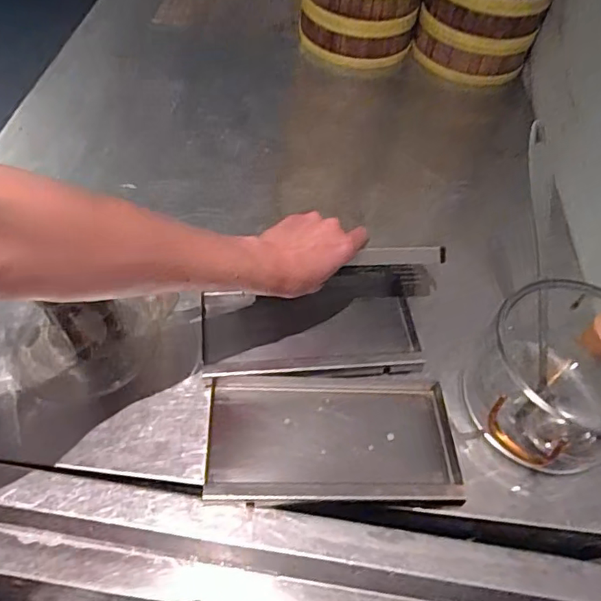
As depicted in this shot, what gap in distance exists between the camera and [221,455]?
1.530 ft

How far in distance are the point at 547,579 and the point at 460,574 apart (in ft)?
0.230

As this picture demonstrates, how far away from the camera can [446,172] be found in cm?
76.8

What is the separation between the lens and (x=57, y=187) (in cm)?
29.5

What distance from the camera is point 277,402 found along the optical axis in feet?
1.663

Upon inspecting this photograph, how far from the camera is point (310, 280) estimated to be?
475mm

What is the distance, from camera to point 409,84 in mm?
890

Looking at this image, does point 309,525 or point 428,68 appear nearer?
point 309,525

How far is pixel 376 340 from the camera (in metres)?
0.551

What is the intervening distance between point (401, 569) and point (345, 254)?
262mm

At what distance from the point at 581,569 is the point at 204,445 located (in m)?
0.327

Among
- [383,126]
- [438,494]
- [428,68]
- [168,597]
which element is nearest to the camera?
[168,597]

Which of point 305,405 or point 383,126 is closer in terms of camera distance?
point 305,405

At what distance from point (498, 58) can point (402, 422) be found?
2.157 ft

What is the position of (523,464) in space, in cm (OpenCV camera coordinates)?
(20.4, 15.1, 49.2)

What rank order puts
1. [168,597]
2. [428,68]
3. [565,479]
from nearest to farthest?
[168,597] < [565,479] < [428,68]

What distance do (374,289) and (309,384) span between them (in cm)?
14.1

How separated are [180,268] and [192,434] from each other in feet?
0.601

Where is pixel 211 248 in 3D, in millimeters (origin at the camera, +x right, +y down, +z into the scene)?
(-64, -37, 384)

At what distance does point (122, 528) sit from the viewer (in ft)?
1.372

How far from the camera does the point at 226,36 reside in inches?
41.06

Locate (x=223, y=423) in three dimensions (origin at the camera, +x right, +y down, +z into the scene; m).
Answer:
(-0.070, 0.112, 0.488)

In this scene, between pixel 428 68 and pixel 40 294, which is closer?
pixel 40 294
